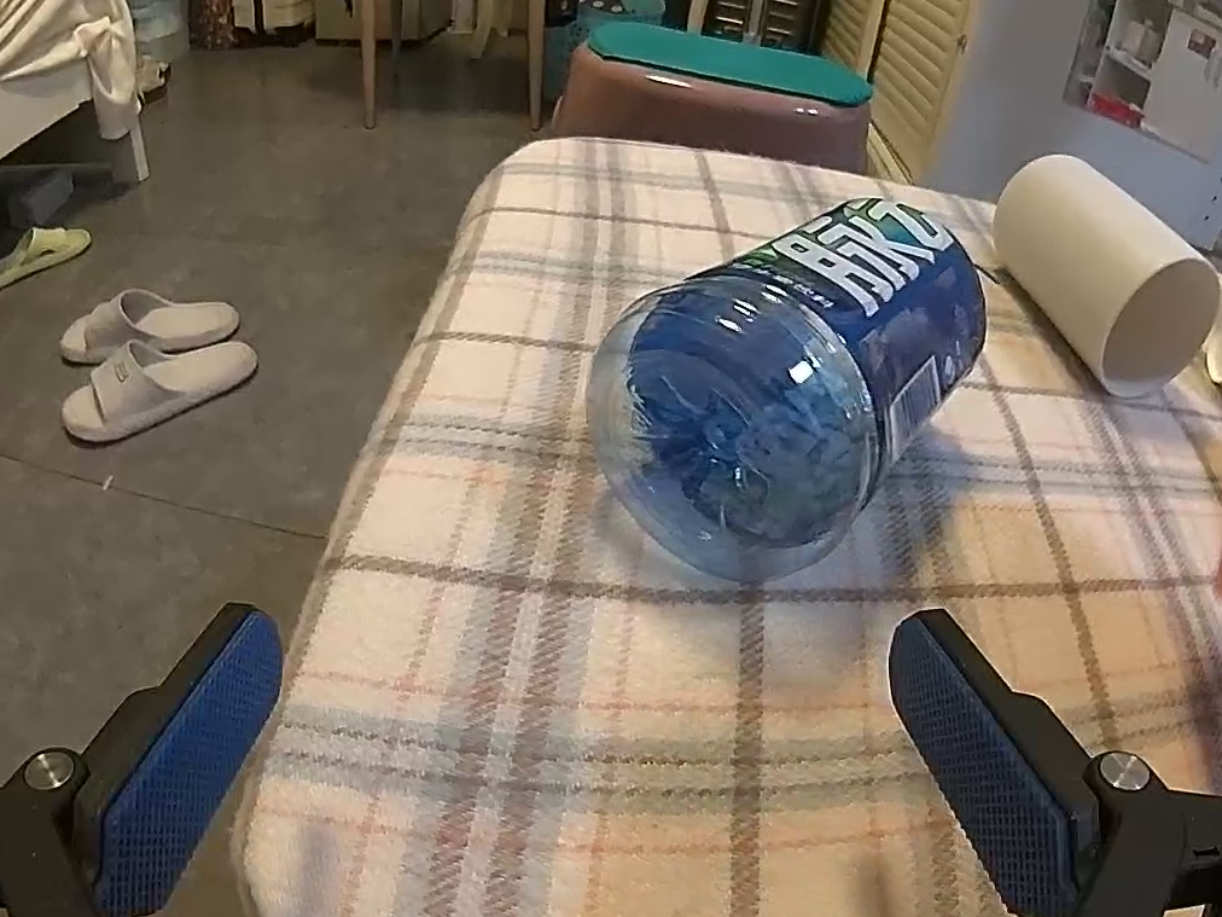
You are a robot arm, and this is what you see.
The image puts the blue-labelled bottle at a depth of 6 inches.
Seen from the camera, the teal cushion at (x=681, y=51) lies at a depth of 29 inches.
